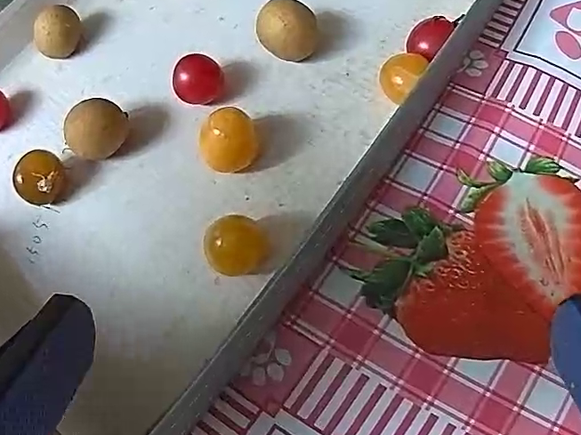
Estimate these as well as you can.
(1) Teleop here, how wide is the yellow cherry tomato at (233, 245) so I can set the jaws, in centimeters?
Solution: 2.2
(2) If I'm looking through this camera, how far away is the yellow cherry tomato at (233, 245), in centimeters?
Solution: 17.8
